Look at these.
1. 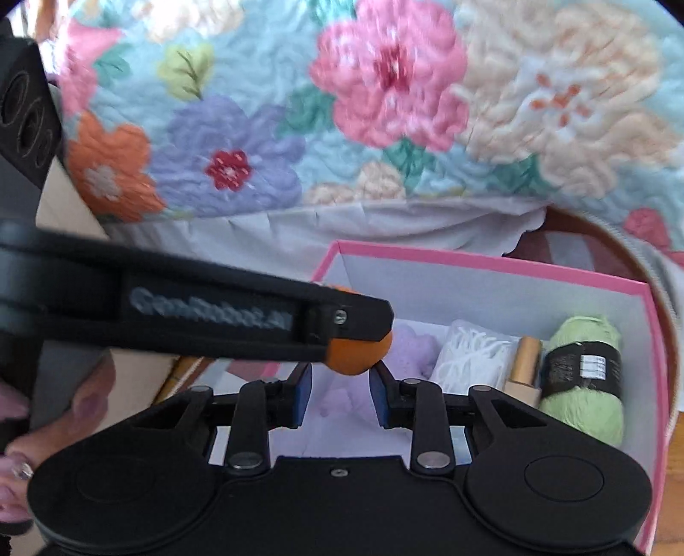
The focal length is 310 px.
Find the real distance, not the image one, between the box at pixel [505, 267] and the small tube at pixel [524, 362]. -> About 8.0 cm.
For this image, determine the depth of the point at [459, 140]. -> About 21.3 cm.
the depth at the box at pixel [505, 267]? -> About 22.5 cm.
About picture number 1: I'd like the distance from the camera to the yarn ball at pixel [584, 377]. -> About 17.9 cm.
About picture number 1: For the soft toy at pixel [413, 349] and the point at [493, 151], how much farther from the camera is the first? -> About 8.2 cm.
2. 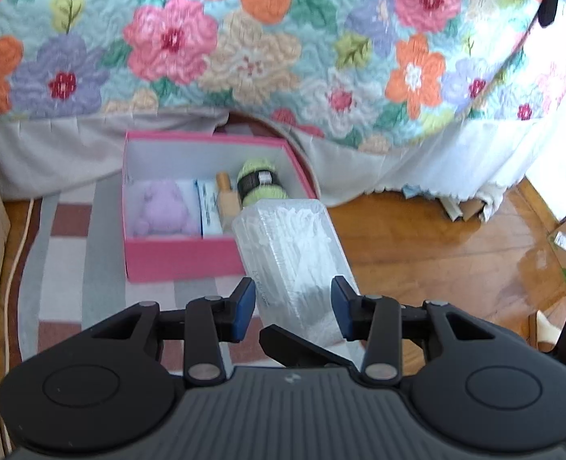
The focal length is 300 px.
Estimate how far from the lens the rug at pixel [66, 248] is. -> About 36.4 cm.
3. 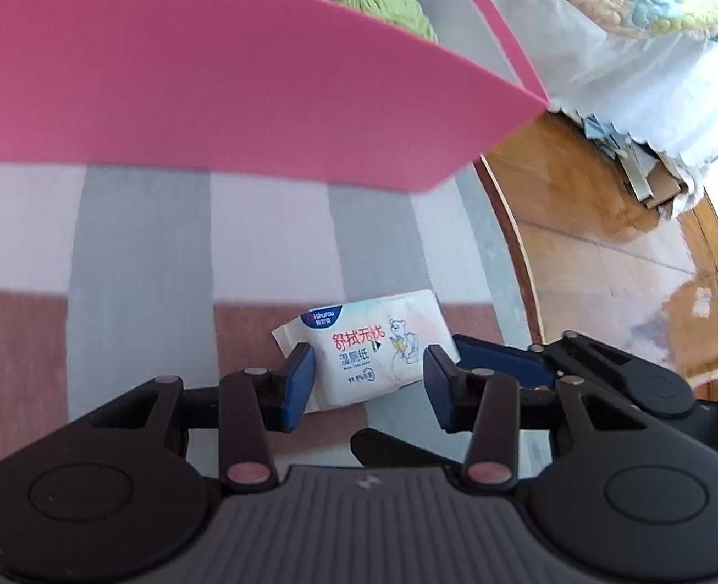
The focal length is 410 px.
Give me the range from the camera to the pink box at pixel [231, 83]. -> About 13.4 cm.
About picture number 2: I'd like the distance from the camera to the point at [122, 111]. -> About 42.1 cm.
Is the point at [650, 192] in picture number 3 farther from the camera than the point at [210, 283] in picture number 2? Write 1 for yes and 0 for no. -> 1
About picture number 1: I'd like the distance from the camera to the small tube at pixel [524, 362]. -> About 22.8 cm.
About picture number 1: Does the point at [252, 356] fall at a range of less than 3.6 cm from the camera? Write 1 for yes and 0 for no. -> 0
